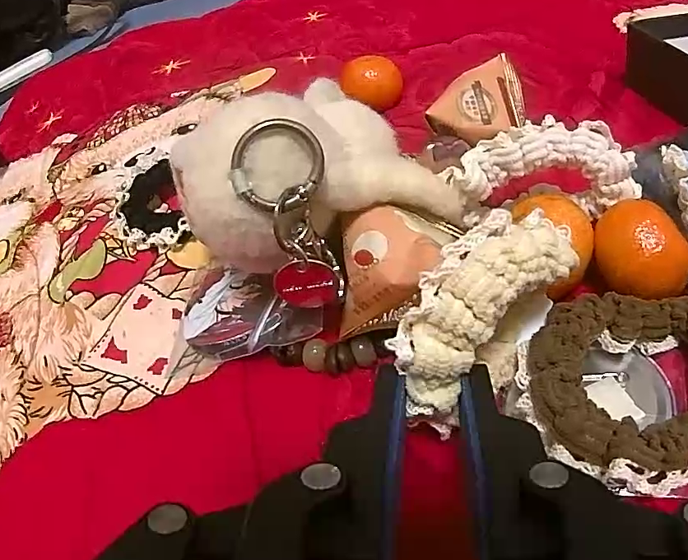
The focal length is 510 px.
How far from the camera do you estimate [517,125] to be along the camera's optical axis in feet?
0.698

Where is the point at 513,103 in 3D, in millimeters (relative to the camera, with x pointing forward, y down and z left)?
(214, -82, -77)

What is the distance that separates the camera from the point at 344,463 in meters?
0.089

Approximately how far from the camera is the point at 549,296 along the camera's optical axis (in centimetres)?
15.2

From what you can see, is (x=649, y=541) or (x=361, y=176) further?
(x=361, y=176)

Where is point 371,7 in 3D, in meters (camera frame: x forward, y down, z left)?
(0.413, -0.248, -0.018)

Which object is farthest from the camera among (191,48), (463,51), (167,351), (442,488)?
(191,48)

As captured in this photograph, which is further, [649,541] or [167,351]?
[167,351]

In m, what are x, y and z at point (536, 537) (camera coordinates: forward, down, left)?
(0.068, 0.041, -0.028)

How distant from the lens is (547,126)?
6.60 inches

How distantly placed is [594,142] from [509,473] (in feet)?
0.431

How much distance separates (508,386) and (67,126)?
0.385m

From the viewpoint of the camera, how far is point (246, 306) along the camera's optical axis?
17.3 centimetres

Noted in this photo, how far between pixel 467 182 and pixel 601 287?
0.199ft

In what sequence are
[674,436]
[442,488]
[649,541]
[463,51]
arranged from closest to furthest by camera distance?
[649,541]
[674,436]
[442,488]
[463,51]

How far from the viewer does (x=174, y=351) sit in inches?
7.07

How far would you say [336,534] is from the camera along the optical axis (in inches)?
2.88

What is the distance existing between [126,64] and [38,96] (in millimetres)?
114

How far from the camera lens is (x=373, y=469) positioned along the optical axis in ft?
0.282

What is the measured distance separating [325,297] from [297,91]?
21.2 centimetres

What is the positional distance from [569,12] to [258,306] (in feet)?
1.187

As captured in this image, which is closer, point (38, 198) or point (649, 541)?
point (649, 541)

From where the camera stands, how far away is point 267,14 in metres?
0.435
